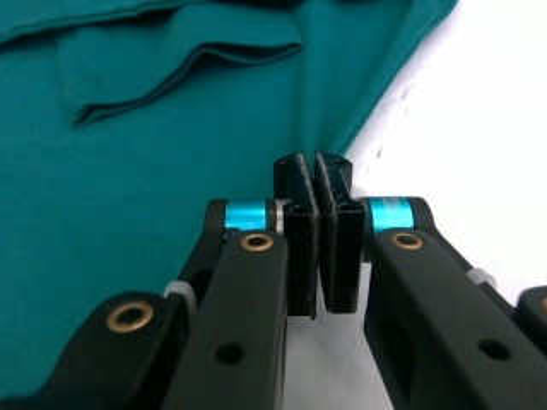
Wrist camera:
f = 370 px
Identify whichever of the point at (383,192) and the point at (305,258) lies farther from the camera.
The point at (383,192).
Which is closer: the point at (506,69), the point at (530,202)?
The point at (530,202).
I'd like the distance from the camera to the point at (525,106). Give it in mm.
About 124 mm.
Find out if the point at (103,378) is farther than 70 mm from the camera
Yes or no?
No.
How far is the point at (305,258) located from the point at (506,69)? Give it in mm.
About 107 mm.
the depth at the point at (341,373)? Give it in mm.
About 95 mm.
